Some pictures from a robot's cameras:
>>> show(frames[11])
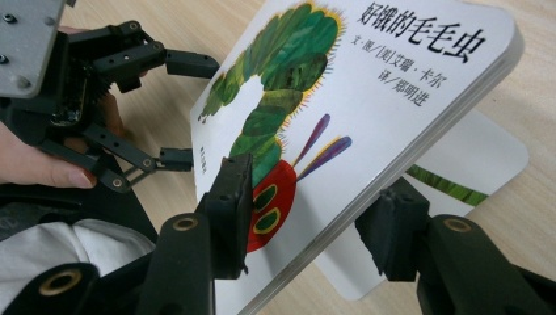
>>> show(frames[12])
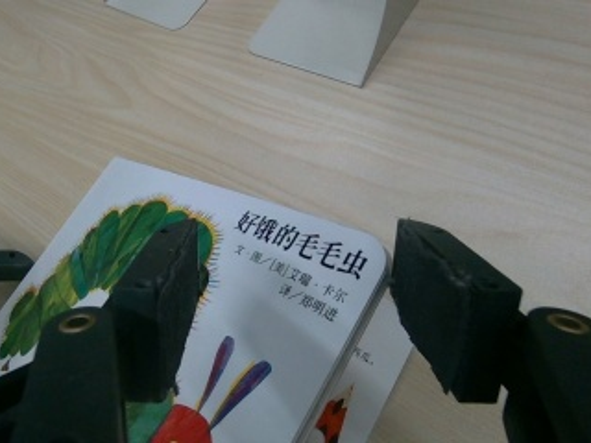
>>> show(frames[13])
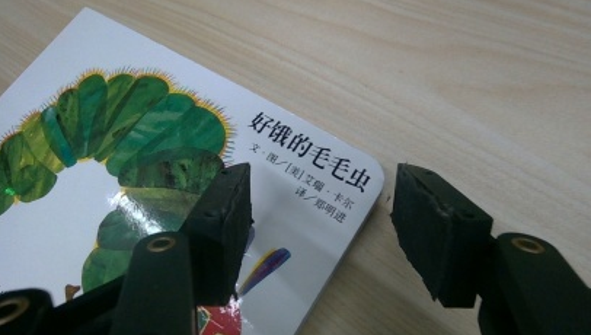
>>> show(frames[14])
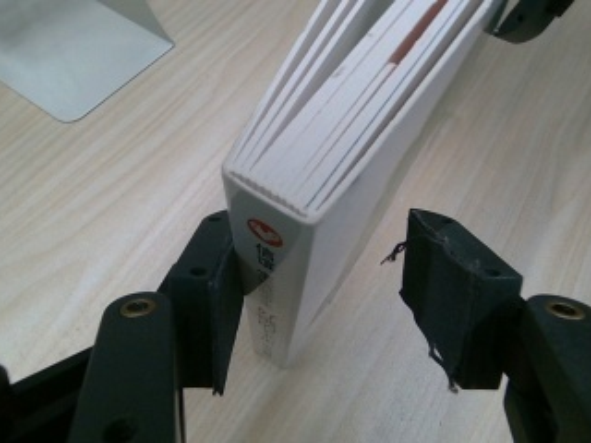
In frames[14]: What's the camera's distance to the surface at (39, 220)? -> 19.0 centimeters
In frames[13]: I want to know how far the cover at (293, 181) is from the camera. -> 12.9 centimeters
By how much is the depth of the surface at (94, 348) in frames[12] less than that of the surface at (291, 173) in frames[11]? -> 4.0 centimeters
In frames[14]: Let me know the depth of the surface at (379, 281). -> 18.8 centimeters
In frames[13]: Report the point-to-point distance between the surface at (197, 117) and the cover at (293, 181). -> 5.5 centimeters
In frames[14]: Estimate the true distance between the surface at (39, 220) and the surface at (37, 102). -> 7.9 centimeters
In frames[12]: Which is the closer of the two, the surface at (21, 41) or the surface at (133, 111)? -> the surface at (133, 111)
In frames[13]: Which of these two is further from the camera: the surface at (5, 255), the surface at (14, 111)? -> the surface at (14, 111)
